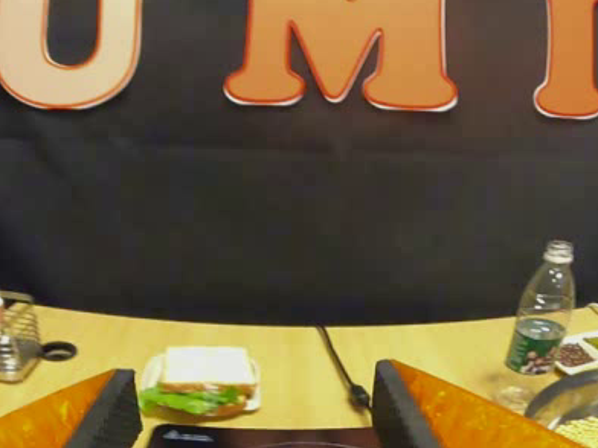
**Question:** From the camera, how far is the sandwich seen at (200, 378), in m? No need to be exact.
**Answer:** 0.50 meters.

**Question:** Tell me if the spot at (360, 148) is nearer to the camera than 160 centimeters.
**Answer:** Yes.

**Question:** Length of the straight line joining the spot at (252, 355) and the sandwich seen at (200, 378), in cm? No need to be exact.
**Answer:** 15 centimeters.

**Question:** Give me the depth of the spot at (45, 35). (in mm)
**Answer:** 641 millimeters.

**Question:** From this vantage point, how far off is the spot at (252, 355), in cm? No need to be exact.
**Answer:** 64 centimeters.

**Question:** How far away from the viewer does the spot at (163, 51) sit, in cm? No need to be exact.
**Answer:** 66 centimeters.

